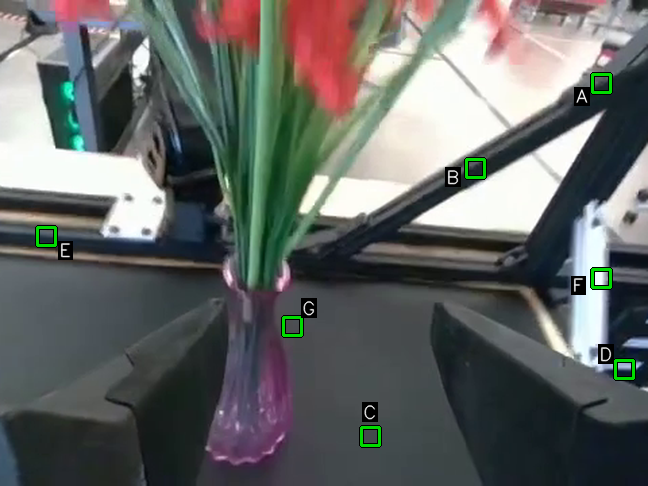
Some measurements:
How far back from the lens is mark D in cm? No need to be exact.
56 cm.

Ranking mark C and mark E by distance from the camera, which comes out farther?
Mark E.

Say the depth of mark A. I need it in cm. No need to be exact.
35 cm.

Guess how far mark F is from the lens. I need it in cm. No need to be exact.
41 cm.

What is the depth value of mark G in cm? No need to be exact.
38 cm.

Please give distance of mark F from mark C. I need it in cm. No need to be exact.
26 cm.

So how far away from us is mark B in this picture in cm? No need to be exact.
38 cm.

